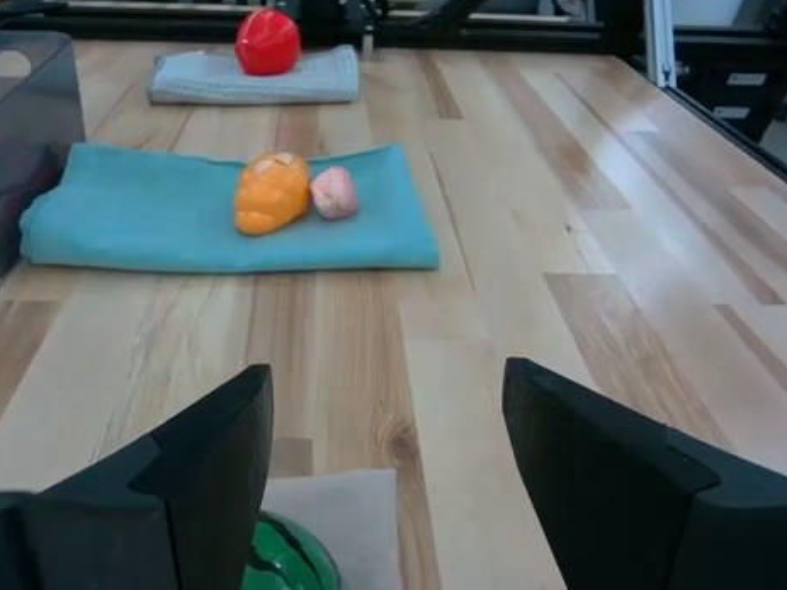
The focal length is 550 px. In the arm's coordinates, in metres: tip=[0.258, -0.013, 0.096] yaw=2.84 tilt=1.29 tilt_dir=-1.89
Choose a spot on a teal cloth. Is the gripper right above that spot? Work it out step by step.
Teal cloth: at (128, 225)
Spot straight below the gripper: below the picture
Offset right in the picture ≈ -0.128 m
Offset up in the picture ≈ 0.203 m
Picture right, in the arm's axes = (cos(yaw), sin(yaw)) = (cos(2.84), sin(2.84)) = (-0.955, 0.297)
Picture up, in the arm's axes = (-sin(yaw), cos(yaw)) = (-0.297, -0.955)
Move = offset right × picture right + offset up × picture up = -0.128 × (-0.955, 0.297) + 0.203 × (-0.297, -0.955) = (0.062, -0.232) m
Goal = tip + move = (0.258, -0.013) + (0.062, -0.232) = (0.320, -0.245) m
Distance to move = √(0.062² + (-0.232)²) = 0.240 m
Lined up (within 0.02 m)? 0.240 ≥ 0.02, so no
